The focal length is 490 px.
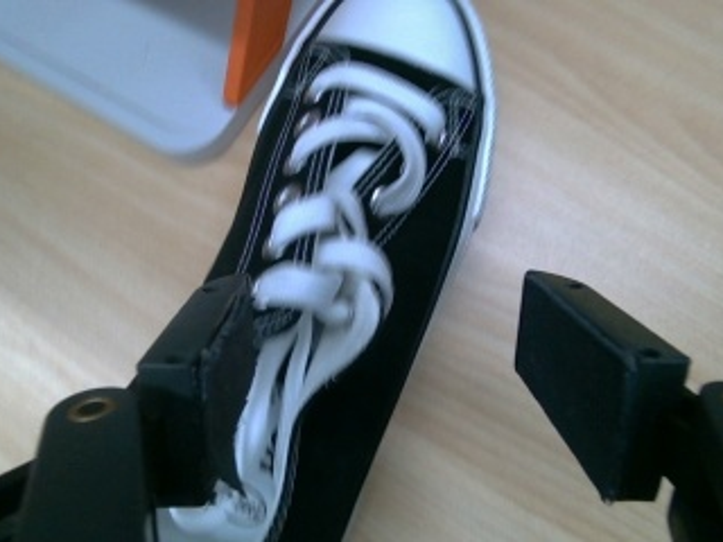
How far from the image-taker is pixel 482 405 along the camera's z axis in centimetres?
19.5

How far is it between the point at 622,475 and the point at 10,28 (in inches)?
11.35

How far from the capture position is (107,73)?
21.4 centimetres

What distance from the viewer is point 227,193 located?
0.214m

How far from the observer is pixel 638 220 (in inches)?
8.43

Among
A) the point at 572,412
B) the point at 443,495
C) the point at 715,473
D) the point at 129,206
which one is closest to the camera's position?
the point at 715,473

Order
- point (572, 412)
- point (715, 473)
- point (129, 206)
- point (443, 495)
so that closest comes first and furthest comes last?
point (715, 473) → point (572, 412) → point (443, 495) → point (129, 206)

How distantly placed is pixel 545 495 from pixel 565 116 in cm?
16.2

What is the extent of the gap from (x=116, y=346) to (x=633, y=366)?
188 millimetres

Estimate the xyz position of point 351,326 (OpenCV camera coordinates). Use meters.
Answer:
(-0.003, 0.017, 0.147)

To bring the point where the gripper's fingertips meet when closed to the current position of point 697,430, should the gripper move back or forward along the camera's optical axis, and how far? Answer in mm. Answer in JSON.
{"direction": "back", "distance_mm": 47}

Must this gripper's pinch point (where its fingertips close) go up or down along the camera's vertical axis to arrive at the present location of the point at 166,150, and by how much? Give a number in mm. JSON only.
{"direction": "up", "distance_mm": 60}

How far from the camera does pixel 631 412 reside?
7.1 cm

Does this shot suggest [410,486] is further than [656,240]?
No

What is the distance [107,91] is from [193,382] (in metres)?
0.196

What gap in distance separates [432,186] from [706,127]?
0.485 feet

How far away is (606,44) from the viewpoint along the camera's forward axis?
9.22 inches

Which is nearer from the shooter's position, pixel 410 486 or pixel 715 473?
pixel 715 473

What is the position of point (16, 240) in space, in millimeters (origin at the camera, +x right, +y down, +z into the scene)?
(-149, -13, 205)

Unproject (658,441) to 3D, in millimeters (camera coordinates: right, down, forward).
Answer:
(43, 25, 72)

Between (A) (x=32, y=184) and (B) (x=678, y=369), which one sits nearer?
(B) (x=678, y=369)

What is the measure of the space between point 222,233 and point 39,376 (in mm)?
93

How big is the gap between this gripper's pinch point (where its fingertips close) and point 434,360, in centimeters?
9.4

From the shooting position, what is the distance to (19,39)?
0.719 feet

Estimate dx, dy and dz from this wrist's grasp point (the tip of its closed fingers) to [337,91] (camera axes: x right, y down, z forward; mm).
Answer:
(-13, -69, 53)

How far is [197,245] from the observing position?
0.208 m

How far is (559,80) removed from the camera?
0.229 metres
